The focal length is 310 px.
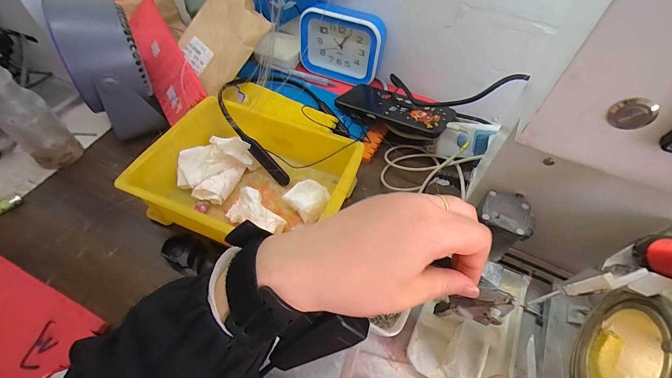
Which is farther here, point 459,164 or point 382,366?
point 459,164

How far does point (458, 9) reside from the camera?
429mm

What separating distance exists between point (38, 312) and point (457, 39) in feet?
2.01

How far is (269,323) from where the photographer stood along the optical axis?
6.98 inches

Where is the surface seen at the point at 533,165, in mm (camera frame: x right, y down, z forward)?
(174, -21, 272)

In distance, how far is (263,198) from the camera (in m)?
0.42

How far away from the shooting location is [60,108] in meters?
0.49

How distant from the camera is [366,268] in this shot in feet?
0.56

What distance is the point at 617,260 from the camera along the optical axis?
21.0 centimetres

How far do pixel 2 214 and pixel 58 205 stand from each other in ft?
0.23

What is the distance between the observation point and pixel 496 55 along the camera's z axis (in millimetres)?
443

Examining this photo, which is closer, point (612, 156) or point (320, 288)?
point (320, 288)

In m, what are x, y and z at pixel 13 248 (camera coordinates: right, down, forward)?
(-0.424, 0.078, 0.406)

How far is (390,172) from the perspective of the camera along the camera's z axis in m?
0.46

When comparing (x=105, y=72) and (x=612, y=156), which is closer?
(x=612, y=156)

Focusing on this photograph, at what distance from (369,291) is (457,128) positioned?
32.0 cm

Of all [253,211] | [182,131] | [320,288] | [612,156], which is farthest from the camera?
[182,131]

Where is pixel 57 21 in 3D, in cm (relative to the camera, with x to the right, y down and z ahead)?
(-33.6, -20.2, 37.2)

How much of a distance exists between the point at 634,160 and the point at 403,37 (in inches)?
14.30

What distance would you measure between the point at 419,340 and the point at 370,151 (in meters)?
0.26

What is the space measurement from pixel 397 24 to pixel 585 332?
0.44 metres

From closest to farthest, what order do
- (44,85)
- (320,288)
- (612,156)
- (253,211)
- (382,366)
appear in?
(320,288) → (612,156) → (382,366) → (253,211) → (44,85)

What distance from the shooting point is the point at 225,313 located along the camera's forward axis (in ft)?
0.59
